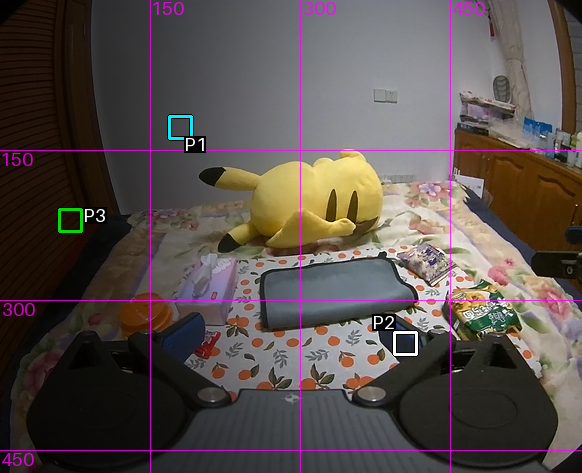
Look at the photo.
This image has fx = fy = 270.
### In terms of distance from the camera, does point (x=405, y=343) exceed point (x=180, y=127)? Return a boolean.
false

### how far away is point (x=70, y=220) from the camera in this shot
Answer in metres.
0.669 meters

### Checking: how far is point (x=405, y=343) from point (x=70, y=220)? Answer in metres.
0.982 meters

